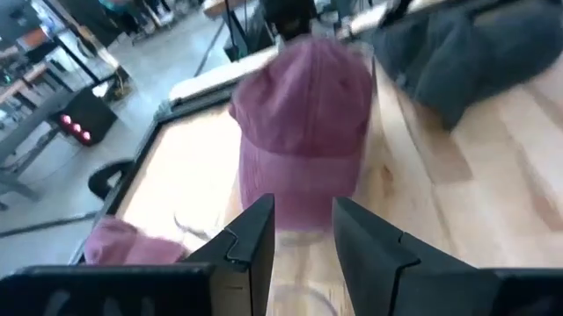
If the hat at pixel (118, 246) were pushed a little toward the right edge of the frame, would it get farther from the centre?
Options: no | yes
no
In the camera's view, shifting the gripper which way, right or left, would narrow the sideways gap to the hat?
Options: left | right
left
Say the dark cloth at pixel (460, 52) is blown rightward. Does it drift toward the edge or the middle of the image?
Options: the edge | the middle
the edge
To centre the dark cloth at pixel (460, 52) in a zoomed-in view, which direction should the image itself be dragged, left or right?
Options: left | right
left
